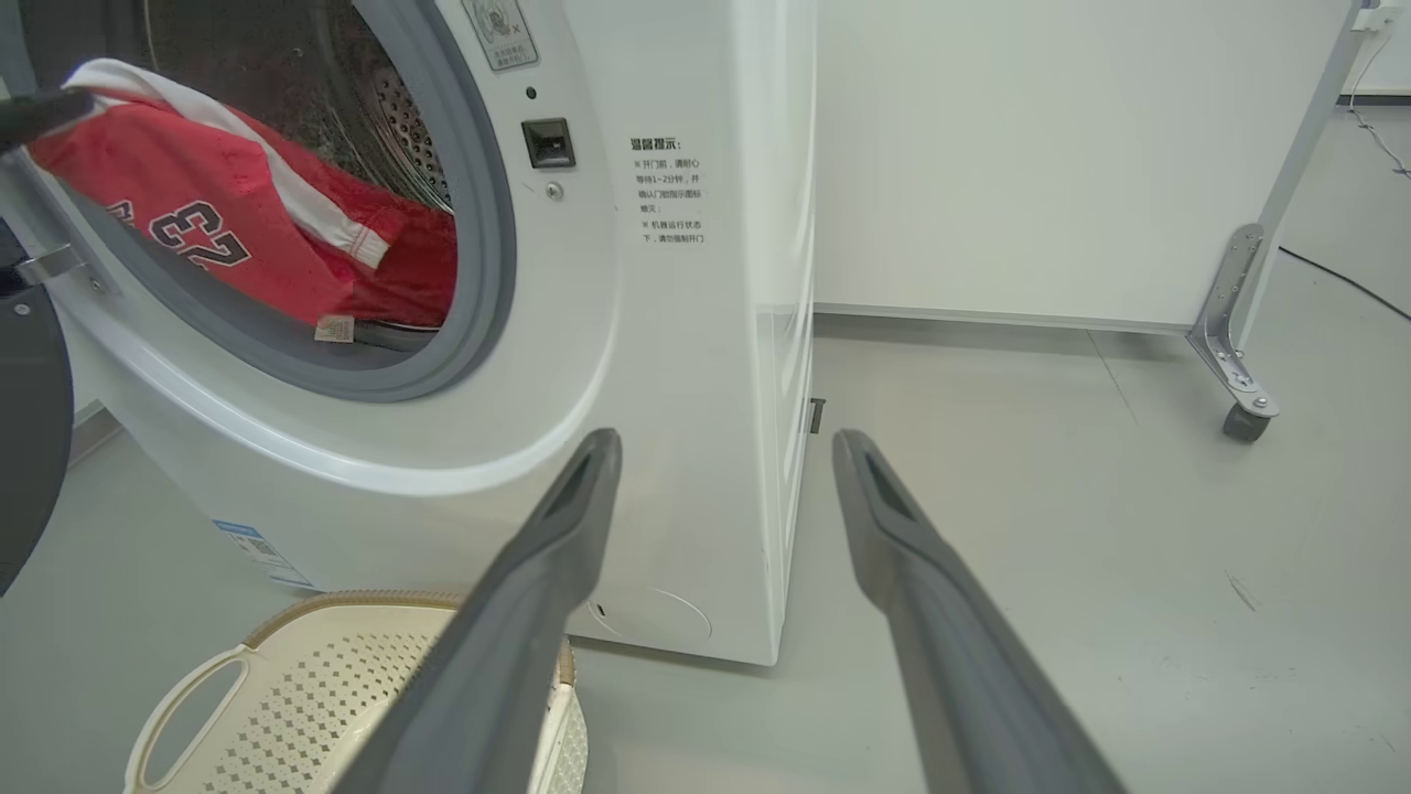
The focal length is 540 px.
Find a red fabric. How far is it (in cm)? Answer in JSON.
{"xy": [173, 172], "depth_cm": 25.0}
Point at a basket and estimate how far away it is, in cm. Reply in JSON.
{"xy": [331, 657], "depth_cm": 45.7}
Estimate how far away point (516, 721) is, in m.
0.062
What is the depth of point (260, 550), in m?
0.550
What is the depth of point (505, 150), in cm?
25.5
